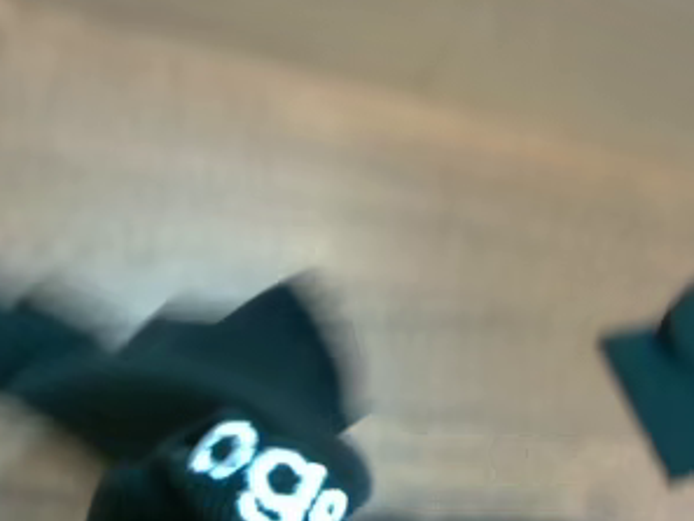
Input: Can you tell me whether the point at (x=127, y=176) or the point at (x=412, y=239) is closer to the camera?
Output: the point at (x=127, y=176)
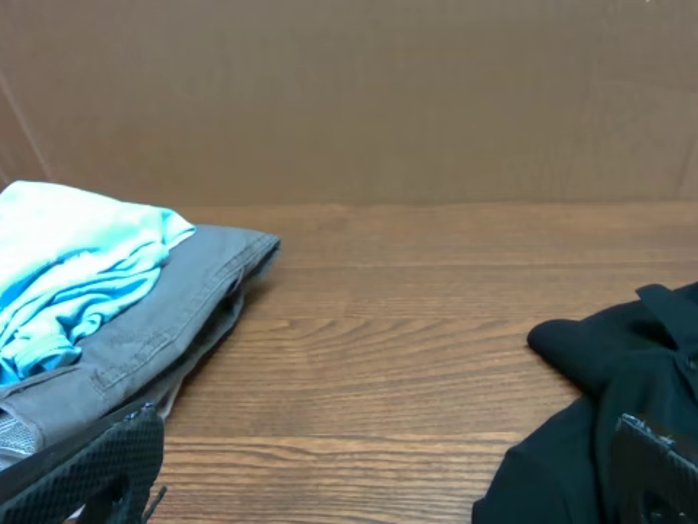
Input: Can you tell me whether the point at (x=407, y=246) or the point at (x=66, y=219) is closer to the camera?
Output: the point at (x=66, y=219)
